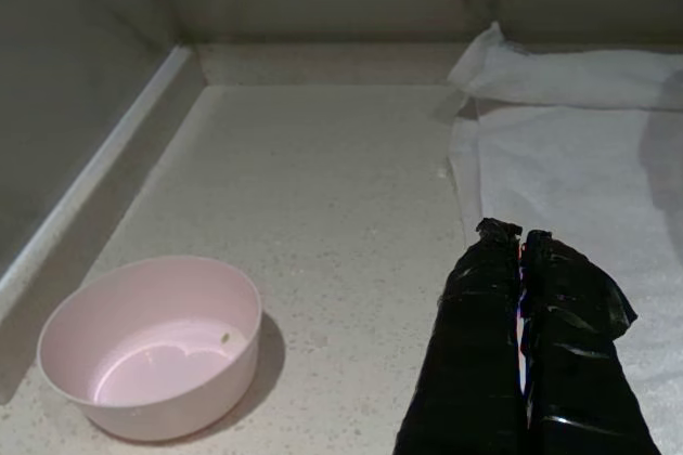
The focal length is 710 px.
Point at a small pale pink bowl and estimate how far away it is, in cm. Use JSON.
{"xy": [147, 339], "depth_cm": 42.5}
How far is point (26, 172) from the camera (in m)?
0.43
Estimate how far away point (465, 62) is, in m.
0.59
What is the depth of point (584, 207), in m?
0.52
